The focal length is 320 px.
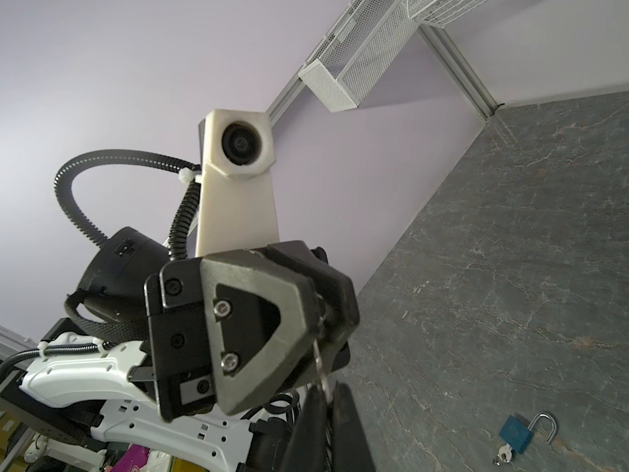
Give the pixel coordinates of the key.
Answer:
(319,362)

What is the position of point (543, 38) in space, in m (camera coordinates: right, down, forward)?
(0.407, -0.328, 0.531)

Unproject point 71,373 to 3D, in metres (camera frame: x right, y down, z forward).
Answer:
(-0.249, 0.132, 0.340)

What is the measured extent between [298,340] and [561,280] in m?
0.432

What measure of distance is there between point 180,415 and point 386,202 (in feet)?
2.160

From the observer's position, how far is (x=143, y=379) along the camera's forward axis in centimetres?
27.3

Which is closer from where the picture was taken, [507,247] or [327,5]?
[507,247]

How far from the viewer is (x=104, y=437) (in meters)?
0.388

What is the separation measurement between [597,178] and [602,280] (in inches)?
6.12

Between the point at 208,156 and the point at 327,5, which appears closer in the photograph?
the point at 208,156

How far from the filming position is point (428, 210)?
2.297 feet

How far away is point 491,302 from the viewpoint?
0.451 meters

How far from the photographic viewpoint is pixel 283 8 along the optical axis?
2.037ft

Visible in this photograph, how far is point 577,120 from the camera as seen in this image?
1.663 feet

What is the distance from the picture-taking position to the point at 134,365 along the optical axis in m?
0.304

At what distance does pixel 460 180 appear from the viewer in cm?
66.8

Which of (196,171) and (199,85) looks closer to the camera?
(196,171)

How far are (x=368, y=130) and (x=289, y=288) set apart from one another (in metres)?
0.670
